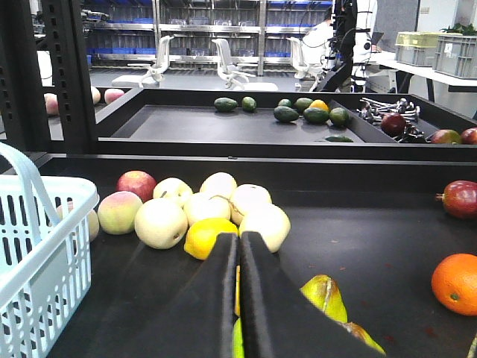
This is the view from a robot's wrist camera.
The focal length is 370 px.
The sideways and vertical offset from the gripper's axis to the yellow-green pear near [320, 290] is 0.10 metres to the right and 0.20 metres down.
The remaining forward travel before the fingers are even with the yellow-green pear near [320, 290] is 0.23 metres.
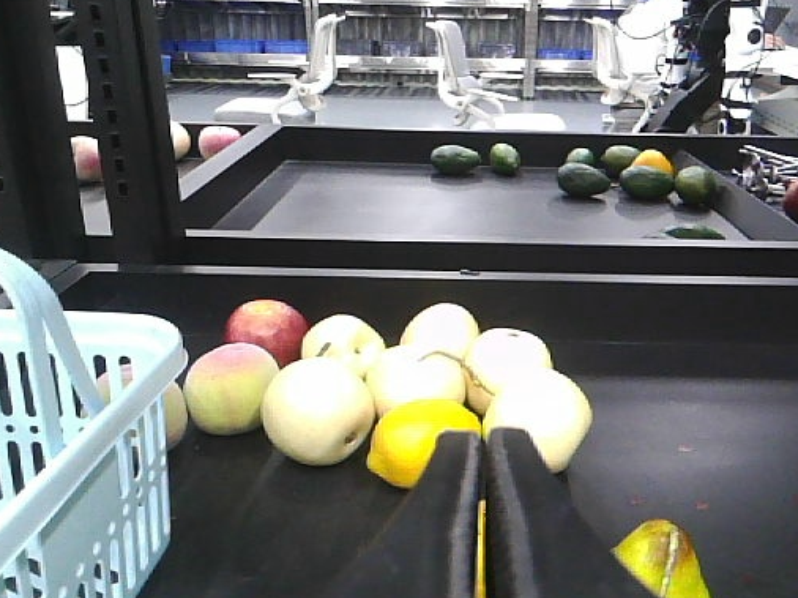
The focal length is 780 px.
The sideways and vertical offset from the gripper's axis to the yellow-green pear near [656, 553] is 0.09 metres to the right and 0.20 metres down.
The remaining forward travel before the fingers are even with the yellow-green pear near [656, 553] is 0.23 metres.
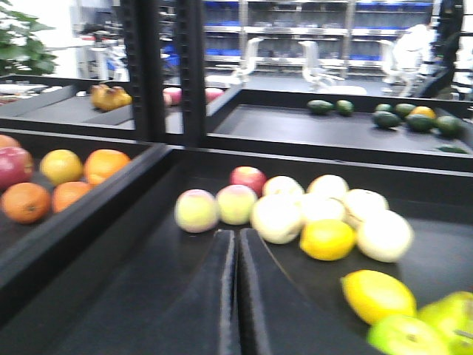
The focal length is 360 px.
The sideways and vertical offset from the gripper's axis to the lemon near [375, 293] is 0.17 metres to the right and 0.23 metres down.
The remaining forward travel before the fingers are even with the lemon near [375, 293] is 0.25 metres.
